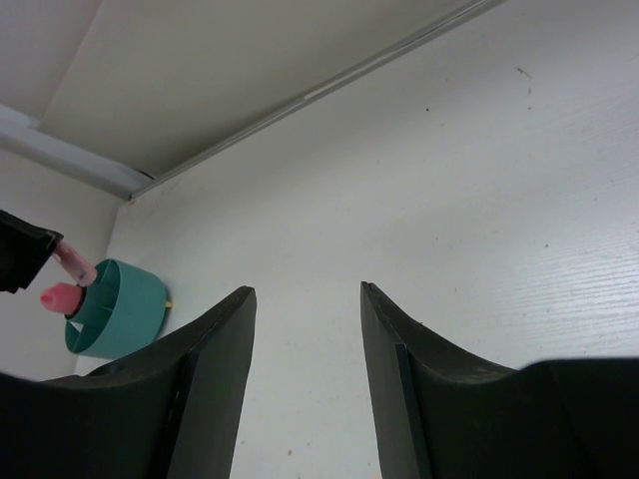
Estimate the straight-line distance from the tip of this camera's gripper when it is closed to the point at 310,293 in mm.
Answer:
329

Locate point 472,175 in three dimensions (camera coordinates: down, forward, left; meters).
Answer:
(-0.070, 0.410, -0.158)

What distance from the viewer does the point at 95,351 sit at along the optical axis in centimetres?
54.7

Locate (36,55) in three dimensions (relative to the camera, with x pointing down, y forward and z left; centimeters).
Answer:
(-29.9, 62.5, 45.6)

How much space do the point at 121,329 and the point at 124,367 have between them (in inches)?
21.38

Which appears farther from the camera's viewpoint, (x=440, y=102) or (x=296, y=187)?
(x=296, y=187)

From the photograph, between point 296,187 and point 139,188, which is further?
point 139,188

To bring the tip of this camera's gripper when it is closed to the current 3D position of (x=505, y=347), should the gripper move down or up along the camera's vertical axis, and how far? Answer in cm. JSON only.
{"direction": "down", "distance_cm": 7.0}

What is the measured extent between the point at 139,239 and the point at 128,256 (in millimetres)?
41

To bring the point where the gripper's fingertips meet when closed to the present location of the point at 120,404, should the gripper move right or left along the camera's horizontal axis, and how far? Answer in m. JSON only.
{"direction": "left", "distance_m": 0.021}

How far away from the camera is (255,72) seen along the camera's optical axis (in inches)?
24.55

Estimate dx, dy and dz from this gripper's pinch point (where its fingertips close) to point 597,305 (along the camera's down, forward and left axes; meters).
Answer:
(0.030, 0.155, -0.220)

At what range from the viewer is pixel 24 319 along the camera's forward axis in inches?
28.12

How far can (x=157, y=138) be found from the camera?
31.98 inches

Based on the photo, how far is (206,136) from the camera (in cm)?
80.0

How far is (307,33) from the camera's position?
1.819ft

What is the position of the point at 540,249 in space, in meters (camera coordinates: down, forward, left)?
(0.007, 0.343, -0.192)

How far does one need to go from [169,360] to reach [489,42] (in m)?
0.52

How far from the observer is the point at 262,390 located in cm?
46.2

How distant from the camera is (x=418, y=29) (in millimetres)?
551

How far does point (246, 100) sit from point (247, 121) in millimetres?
61

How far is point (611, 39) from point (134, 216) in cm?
83.2

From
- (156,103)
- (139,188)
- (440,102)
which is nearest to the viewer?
(440,102)

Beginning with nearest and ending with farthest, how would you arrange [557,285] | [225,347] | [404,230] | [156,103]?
1. [225,347]
2. [557,285]
3. [404,230]
4. [156,103]

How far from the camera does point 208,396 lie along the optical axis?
88 mm

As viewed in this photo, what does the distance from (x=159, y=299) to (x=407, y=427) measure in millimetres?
601
